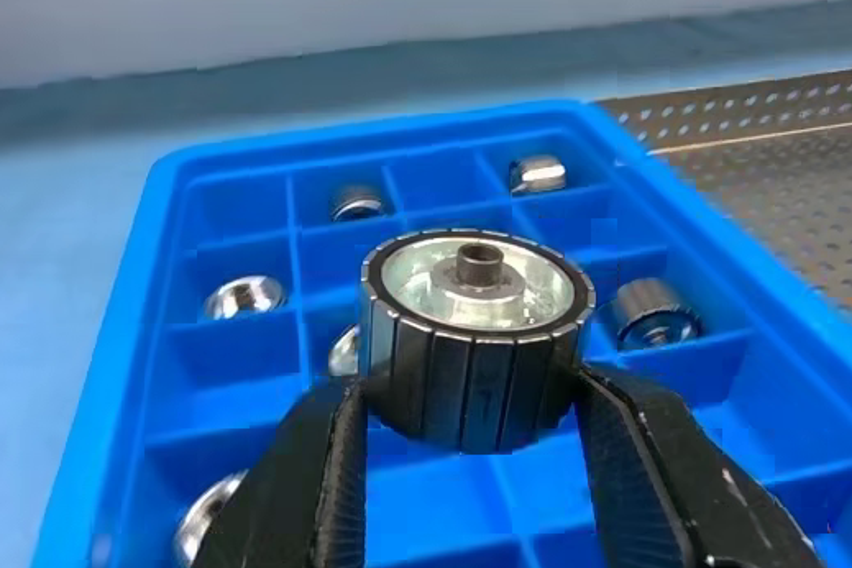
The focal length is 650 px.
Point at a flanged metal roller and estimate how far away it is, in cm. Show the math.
Location: (475, 317)
Edges: (361, 312), (570, 364)
Size in pixels = sqrt((570 - 361)**2 + (364 - 312)**2) = 215 px
Physical size ~ 3.1 cm
Depth = focal length * physical size / size in pixels = 650 * 3.1 / 215 = 9.4 cm
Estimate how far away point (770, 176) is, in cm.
39.8
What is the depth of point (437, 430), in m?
0.10
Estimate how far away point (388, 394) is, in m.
0.10
